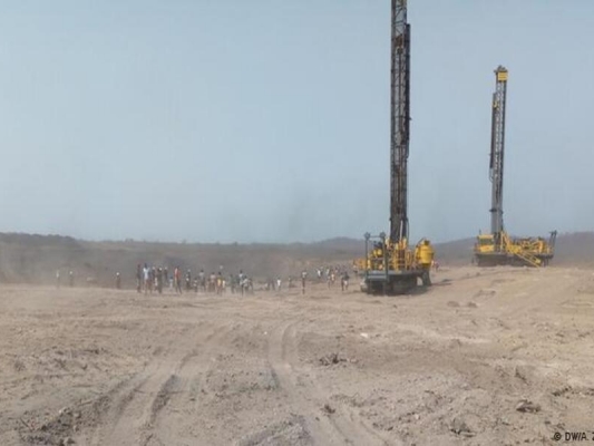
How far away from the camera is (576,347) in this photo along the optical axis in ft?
52.8

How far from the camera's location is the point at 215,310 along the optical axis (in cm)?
2397

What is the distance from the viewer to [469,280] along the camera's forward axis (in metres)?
37.5

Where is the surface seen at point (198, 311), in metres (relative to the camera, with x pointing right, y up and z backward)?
(-3.10, -2.81, -23.15)

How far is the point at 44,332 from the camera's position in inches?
621

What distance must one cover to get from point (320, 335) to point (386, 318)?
190 inches

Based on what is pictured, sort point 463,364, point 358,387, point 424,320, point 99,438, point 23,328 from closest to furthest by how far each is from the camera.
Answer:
1. point 99,438
2. point 358,387
3. point 463,364
4. point 23,328
5. point 424,320

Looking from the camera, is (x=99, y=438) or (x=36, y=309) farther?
(x=36, y=309)

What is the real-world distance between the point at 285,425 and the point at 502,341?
972 centimetres

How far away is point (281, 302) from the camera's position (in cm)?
2860

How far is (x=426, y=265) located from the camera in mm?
34521

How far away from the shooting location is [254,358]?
13.9 meters

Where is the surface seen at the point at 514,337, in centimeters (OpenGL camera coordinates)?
(531, -279, -1779)

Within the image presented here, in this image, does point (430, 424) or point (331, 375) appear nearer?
point (430, 424)

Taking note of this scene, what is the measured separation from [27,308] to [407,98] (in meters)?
20.1

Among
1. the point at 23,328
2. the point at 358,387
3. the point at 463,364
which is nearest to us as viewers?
the point at 358,387

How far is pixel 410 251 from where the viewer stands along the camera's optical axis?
34.3 meters

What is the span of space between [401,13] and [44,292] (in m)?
20.9

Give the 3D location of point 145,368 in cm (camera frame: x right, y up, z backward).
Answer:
(-253, -242, -1219)

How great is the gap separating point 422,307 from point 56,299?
13.3m

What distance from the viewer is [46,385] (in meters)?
10.2

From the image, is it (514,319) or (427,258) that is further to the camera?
(427,258)

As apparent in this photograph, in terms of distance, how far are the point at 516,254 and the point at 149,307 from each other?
34.7 m
